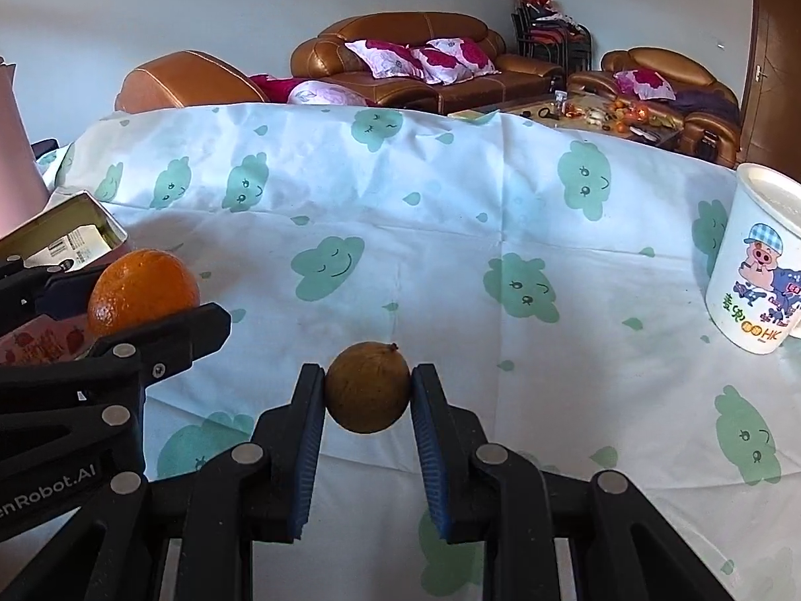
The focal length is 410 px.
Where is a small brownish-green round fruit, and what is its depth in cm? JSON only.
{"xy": [368, 378], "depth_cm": 11.0}
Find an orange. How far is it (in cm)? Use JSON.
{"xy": [145, 285], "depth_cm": 12.4}
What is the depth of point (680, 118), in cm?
207.1
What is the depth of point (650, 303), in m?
0.21
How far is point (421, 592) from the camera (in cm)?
10.7
